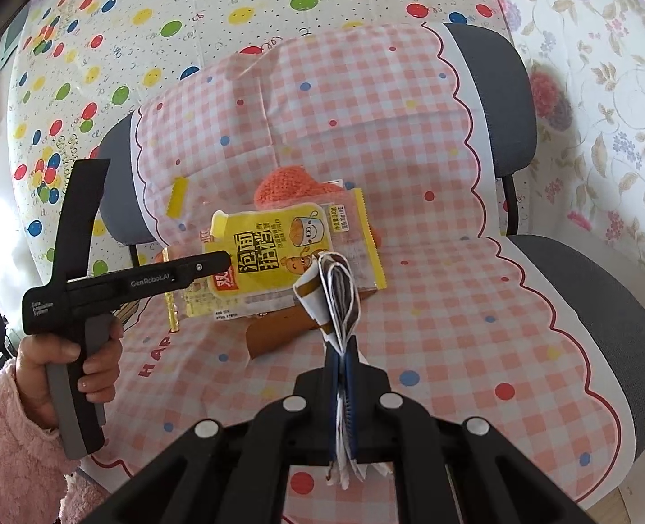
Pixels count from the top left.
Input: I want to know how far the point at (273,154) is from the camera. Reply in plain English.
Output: Approximately 36.0 cm.
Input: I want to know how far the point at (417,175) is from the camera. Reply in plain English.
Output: Approximately 36.2 cm.
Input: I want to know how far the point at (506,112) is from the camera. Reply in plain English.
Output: Approximately 29.2 cm.
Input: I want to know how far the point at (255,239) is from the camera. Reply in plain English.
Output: Approximately 26.1 cm.
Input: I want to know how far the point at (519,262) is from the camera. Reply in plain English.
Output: Approximately 27.2 cm.
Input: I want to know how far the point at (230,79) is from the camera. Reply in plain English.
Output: Approximately 32.9 cm.
